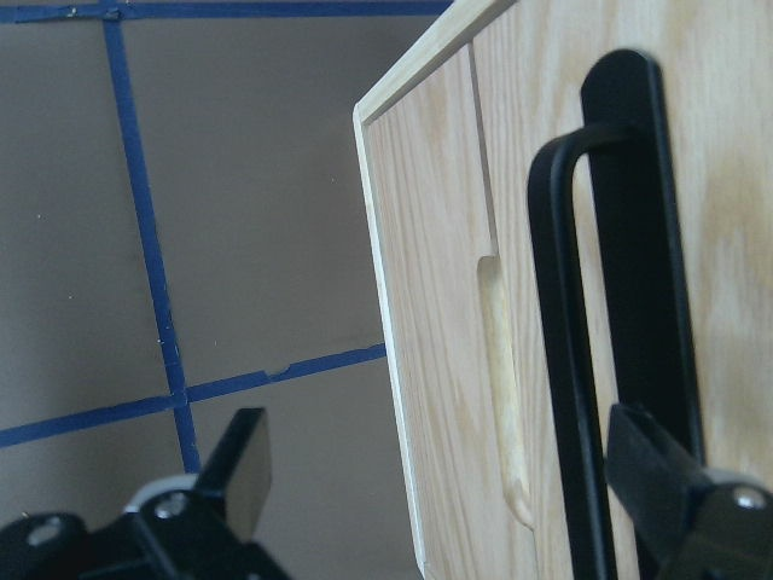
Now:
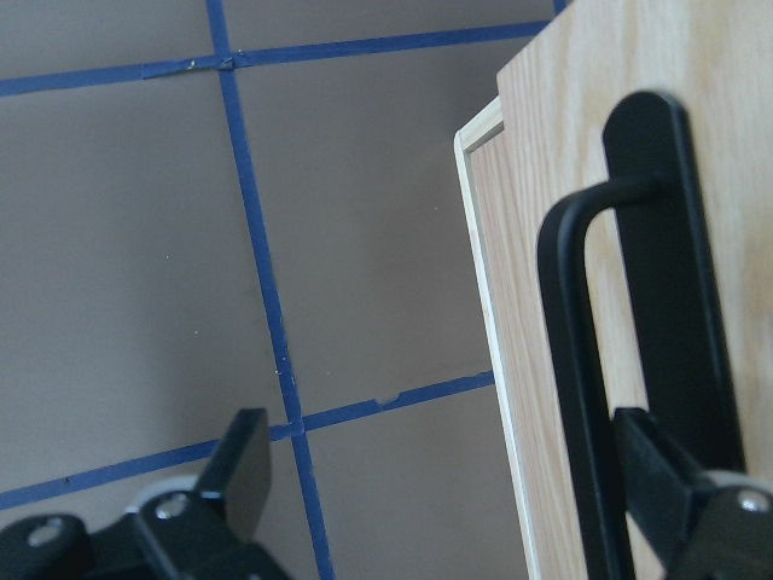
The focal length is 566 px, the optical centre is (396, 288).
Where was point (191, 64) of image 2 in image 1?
[72, 11]
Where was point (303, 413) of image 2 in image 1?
[187, 384]
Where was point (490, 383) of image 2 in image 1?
[382, 356]
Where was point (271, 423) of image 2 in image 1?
[152, 394]
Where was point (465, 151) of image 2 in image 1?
[363, 123]
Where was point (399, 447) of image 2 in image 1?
[288, 418]
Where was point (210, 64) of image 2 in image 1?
[94, 13]
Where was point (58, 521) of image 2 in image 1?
on the gripper
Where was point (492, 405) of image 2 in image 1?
[382, 377]
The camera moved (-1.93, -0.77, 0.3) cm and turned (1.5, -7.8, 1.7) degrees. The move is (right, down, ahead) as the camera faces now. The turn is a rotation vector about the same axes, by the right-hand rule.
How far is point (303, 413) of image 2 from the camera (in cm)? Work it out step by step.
In image 1: (187, 384)
Lens distortion: small
Without the rotation = (187, 384) rotated by (-1.5, 7.8, -1.7) degrees = (273, 400)
Shift in x = 273 - 303 = -30 px
Pixels from centre = 273 - 396 = -123 px
Depth = (focal length * move right - pixels from centre * move ahead) / shift = (566 * (-1.93) - (-123) * 0.3) / (-30) = (-1092.38 - (-36.9)) / (-30) = -1055.48 / (-30) = 35.2 cm
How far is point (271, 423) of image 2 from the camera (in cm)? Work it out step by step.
In image 1: (152, 394)
Lens distortion: small
Without the rotation = (152, 394) rotated by (-1.5, 7.8, -1.7) degrees = (241, 410)
Shift in x = 241 - 271 = -30 px
Pixels from centre = 241 - 396 = -155 px
Depth = (focal length * move right - pixels from centre * move ahead) / shift = (566 * (-1.93) - (-155) * 0.3) / (-30) = (-1092.38 - (-46.5)) / (-30) = -1045.88 / (-30) = 34.9 cm
